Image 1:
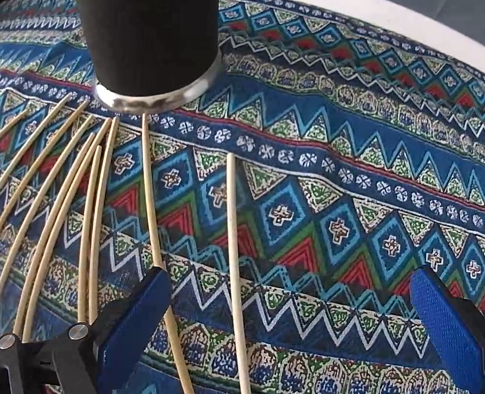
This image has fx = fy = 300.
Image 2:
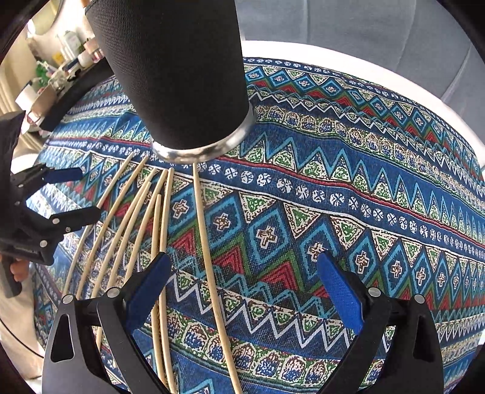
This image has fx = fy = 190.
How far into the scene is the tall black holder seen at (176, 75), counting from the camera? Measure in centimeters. roughly 9.3 cm
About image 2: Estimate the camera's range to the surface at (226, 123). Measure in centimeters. roughly 14.8 cm
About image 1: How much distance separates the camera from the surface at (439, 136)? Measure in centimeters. roughly 21.3 cm
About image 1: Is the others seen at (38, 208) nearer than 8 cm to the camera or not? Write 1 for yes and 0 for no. 0
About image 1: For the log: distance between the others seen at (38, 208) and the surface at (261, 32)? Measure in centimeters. roughly 25.5 cm
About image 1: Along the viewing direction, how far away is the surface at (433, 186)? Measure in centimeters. roughly 19.0 cm
